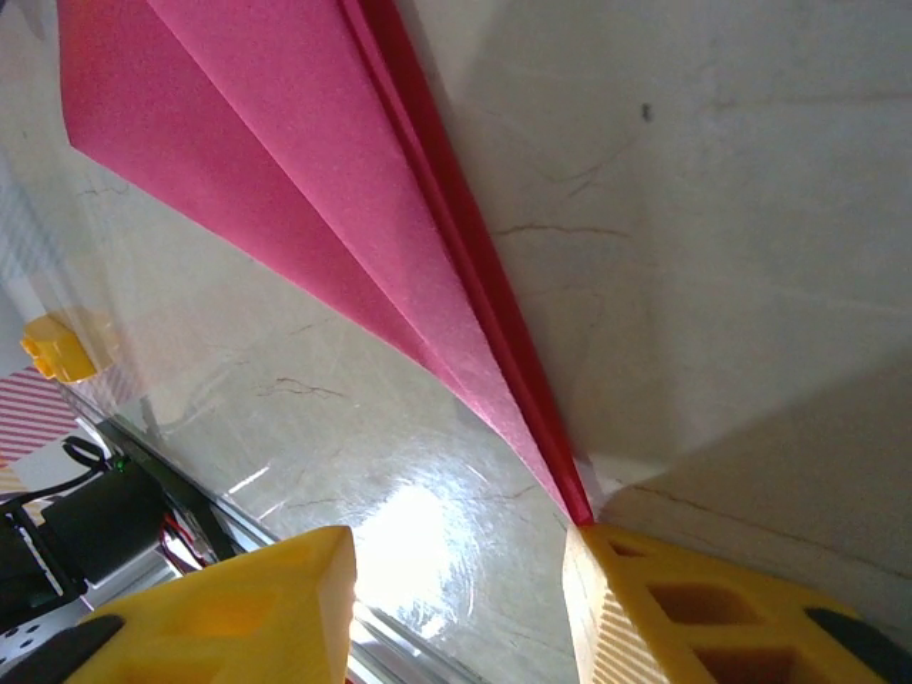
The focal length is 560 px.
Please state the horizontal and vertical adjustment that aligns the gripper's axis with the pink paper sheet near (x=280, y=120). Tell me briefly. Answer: You'd move 2.9 centimetres to the left and 6.5 centimetres up.
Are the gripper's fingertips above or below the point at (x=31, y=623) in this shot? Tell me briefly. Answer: In the shot, the gripper's fingertips are above the point at (x=31, y=623).
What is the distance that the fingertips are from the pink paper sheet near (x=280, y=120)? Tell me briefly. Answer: Around 7.7 centimetres, I'd say.
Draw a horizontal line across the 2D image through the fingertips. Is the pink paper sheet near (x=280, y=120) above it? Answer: Yes.
